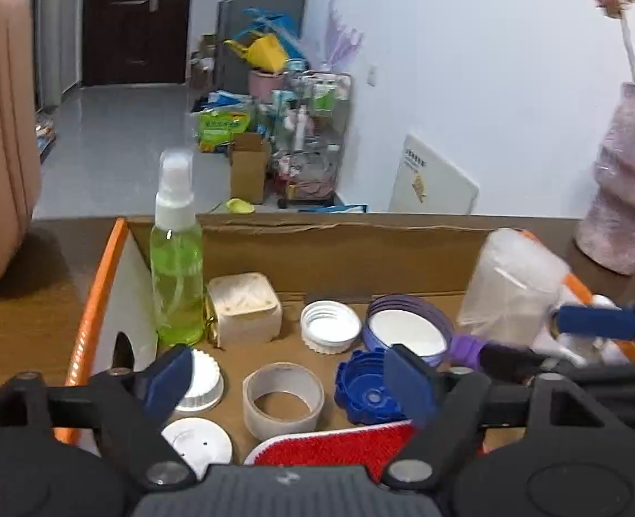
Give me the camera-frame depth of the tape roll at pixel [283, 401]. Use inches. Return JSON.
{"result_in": 9.2}
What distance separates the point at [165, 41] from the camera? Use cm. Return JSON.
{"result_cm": 371.3}
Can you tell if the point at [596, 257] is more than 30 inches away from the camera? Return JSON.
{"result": false}
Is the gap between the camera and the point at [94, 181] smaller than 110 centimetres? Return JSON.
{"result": false}
